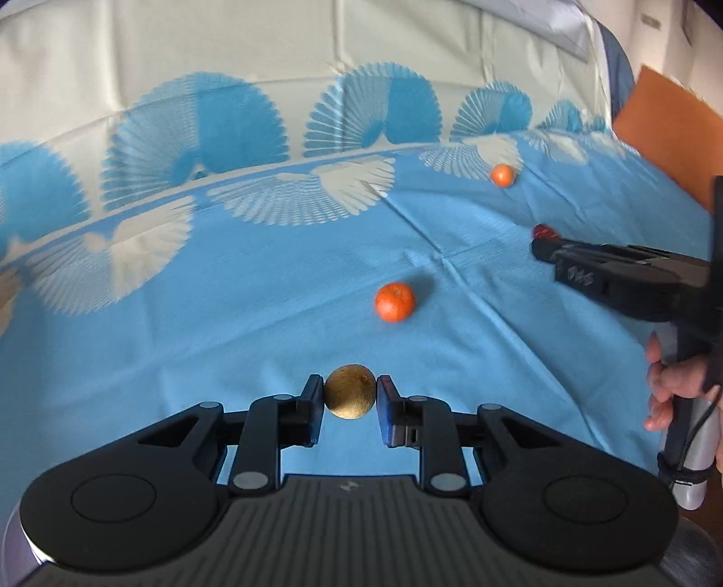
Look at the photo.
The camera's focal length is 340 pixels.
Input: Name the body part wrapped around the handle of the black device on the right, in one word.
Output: Hand
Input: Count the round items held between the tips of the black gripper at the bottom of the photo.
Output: There is one round item between the gripper tips.
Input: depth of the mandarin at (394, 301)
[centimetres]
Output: It's 29.1 centimeters away.
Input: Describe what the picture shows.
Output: A black gripper holds a small tan round object above a blue cloth with a fan-patterned border, with small orange fruits lying on the cloth and a hand holding another black device on the right.
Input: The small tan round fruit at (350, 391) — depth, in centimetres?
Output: It's 13.4 centimeters away.
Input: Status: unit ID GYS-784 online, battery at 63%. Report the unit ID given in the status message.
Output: The unit ID is GYS-784.
